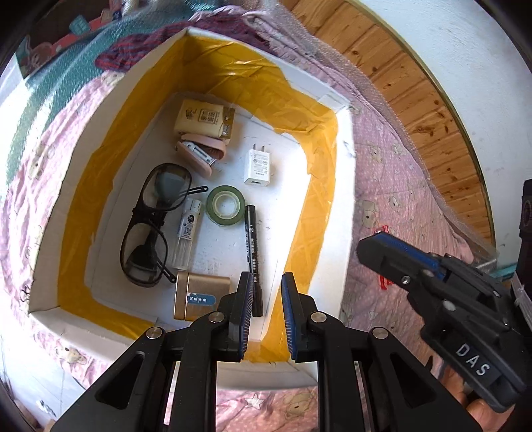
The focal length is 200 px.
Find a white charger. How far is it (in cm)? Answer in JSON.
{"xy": [257, 167], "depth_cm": 25.5}
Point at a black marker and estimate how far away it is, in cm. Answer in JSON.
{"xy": [252, 252], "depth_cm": 24.1}
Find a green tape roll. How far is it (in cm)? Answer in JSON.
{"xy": [226, 206], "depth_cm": 25.1}
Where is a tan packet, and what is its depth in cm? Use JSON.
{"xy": [202, 118], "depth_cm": 23.0}
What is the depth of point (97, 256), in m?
0.168
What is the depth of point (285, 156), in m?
0.302
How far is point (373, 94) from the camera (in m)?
0.420
